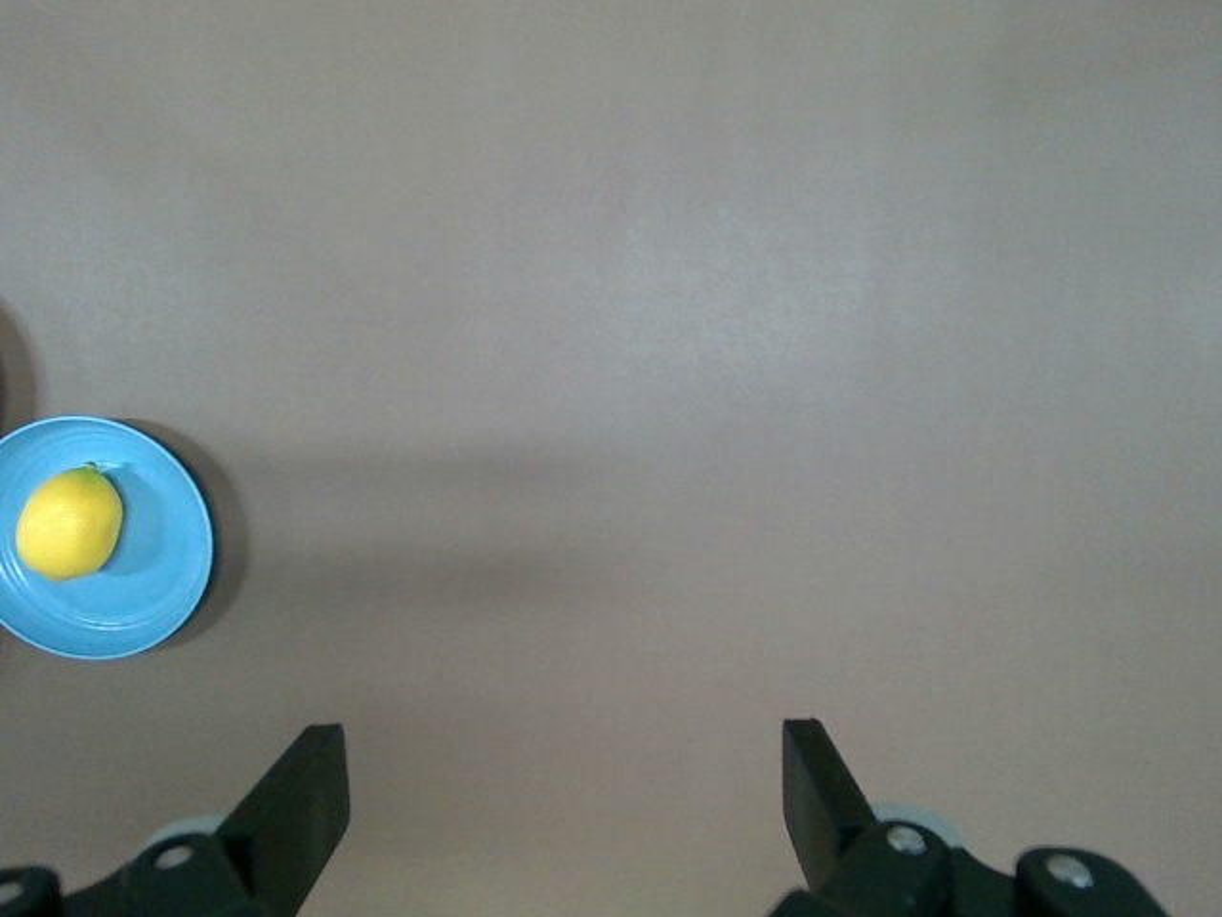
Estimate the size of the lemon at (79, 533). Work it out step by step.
True size ≈ 6.9 cm
Edges: (36, 490), (105, 559)
Apparent size = √((105 - 36)² + (559 - 490)²) = 98 px
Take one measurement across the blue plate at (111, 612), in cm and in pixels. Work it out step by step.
True size ≈ 19.3 cm
Edges: (106, 421), (106, 658)
Apparent size = 658 - 421 = 237 px
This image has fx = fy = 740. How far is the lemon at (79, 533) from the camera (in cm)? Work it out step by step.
Depth = focal length × true size / apparent size = 740 × 6.9 / 98 = 52.1 cm
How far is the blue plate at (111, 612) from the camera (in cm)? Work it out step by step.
Depth = focal length × true size / apparent size = 740 × 19.3 / 237 = 60.3 cm
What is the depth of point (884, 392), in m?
0.603
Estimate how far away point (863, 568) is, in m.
0.620
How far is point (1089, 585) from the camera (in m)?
0.624
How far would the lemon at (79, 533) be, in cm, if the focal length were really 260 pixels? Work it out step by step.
Depth = focal length × true size / apparent size = 260 × 6.9 / 98 = 18.3 cm
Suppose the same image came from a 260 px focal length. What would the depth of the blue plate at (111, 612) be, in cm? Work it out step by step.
Depth = focal length × true size / apparent size = 260 × 19.3 / 237 = 21.2 cm
